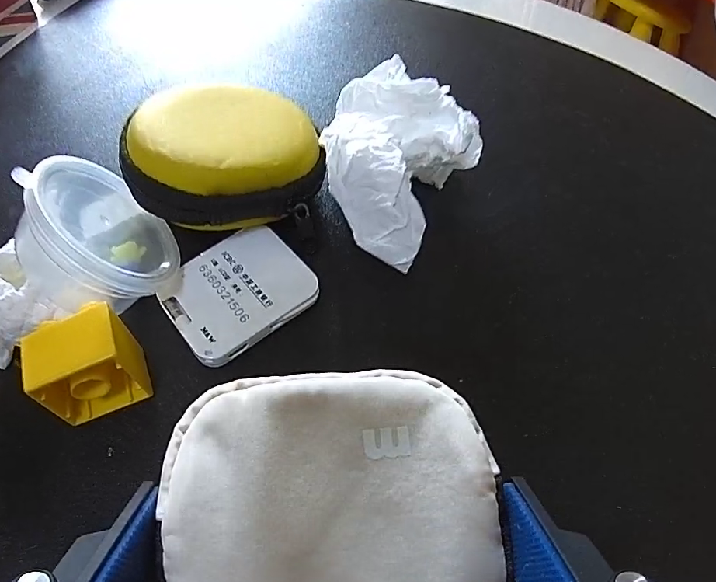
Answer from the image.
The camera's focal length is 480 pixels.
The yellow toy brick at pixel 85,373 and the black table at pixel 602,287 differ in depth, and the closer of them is the yellow toy brick.
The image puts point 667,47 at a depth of 96.5 cm.
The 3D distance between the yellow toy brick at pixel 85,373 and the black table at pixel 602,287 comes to 18.2 cm.
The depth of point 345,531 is 9.4 cm.
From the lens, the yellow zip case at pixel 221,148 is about 15.0 cm away.
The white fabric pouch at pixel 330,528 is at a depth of 9.4 cm.
